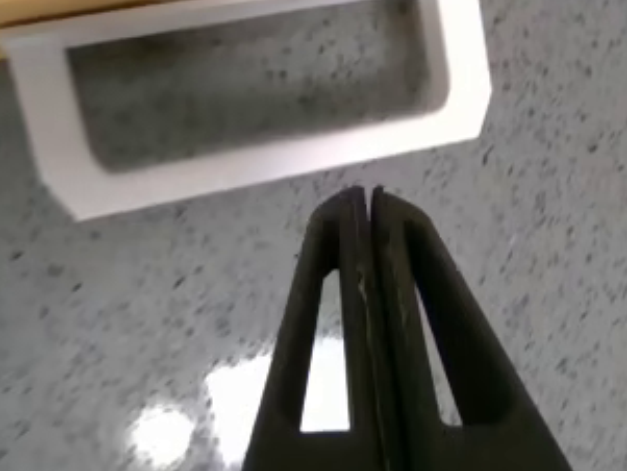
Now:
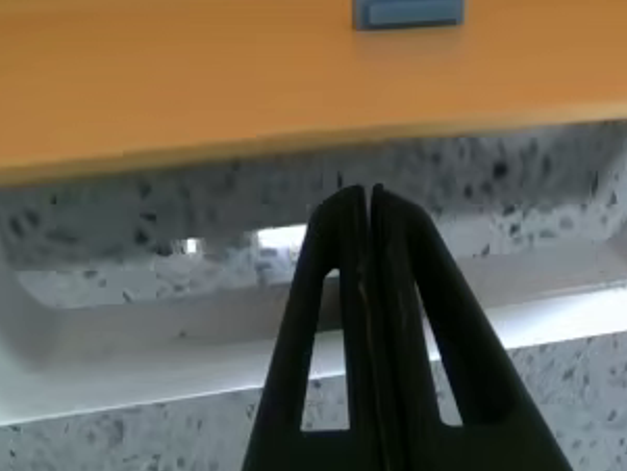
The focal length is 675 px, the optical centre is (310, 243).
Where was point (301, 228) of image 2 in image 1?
out of view
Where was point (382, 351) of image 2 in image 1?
on the gripper
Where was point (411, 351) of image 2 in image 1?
on the gripper
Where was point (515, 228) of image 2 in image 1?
hidden
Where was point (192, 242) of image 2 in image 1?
out of view
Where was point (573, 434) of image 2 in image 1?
out of view
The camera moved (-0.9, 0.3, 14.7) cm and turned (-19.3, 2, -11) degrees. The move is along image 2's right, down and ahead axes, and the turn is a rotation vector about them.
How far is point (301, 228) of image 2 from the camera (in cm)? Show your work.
Match in image 1: out of view, so can't triangulate
Depth by eye ~ 14.4 cm
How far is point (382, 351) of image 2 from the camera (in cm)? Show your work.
Match in image 1: it moves with the camera, so can't triangulate
Depth by eye ~ 8.7 cm
